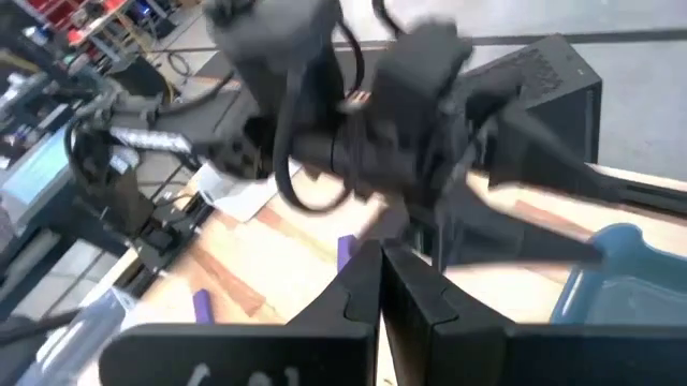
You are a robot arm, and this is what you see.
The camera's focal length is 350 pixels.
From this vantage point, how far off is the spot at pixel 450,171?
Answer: Approx. 20 centimeters.
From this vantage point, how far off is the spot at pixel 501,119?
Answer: Approx. 21 centimeters.
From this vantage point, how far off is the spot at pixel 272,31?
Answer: Approx. 18 centimeters.
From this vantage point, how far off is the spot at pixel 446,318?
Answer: Approx. 6 centimeters.
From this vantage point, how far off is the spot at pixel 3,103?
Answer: Approx. 260 centimeters.
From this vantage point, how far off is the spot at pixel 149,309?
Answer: Approx. 66 centimeters.
